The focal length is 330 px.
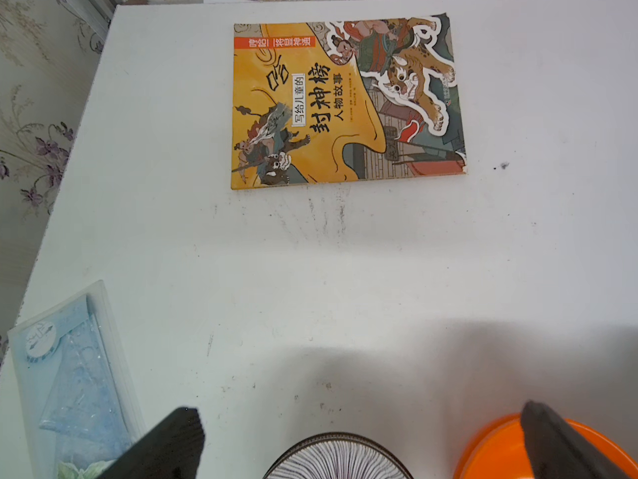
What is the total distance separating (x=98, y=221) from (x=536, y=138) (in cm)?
43.8

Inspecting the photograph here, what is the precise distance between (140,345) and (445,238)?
0.283 metres

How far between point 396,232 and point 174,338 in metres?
0.214

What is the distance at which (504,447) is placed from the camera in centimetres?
20.2

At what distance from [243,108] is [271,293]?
181 mm

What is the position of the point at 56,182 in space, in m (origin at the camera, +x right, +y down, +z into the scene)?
(-0.308, -0.064, 0.444)

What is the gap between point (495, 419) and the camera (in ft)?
0.798

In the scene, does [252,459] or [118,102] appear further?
[118,102]

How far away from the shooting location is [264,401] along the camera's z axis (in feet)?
0.931

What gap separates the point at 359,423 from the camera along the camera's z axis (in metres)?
0.264

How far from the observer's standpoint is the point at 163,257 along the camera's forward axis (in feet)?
1.109

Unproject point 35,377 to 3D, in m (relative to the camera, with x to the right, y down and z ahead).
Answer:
(-0.239, 0.111, 0.325)

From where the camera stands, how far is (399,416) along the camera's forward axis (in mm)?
259

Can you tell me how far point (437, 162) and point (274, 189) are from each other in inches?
6.28

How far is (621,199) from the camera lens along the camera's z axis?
0.267m

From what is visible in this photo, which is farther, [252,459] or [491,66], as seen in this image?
[491,66]

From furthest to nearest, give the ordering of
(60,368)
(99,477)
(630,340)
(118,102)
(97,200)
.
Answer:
1. (118,102)
2. (97,200)
3. (60,368)
4. (630,340)
5. (99,477)

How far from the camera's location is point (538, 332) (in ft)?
0.828

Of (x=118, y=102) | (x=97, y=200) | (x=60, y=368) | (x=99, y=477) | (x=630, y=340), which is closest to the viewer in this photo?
(x=99, y=477)

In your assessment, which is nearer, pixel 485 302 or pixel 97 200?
pixel 485 302

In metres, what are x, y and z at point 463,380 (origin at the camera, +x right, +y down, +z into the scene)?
(0.116, 0.105, 0.255)

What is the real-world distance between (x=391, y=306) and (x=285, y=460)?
5.15 inches

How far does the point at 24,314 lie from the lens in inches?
13.74
